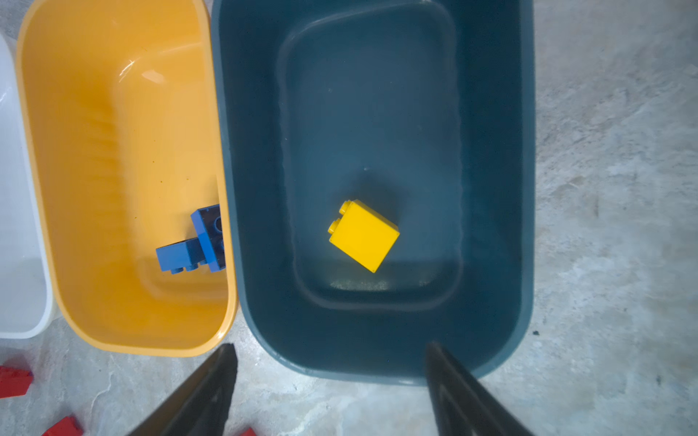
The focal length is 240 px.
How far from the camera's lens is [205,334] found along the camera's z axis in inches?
7.05

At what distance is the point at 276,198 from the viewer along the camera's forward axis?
0.644 ft

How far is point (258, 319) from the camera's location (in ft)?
0.523

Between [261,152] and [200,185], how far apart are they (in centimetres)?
8.6

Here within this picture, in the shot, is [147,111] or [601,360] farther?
[147,111]

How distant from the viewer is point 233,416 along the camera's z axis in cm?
25.0

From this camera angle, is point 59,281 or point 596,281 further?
point 59,281

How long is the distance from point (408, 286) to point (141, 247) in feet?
0.847

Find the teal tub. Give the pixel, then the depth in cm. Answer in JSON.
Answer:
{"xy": [256, 151], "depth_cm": 17.3}

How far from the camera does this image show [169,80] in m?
0.222

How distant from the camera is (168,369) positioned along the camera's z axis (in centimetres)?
26.3

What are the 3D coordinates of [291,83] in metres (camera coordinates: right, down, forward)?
(-0.032, -0.102, 0.198)

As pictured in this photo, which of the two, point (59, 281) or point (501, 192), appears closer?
point (501, 192)

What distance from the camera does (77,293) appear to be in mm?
202

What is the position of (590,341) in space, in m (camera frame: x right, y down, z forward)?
(0.186, 0.083, 0.175)

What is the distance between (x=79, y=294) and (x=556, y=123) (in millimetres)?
383

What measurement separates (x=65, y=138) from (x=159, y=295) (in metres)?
0.148

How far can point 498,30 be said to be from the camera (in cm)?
12.6
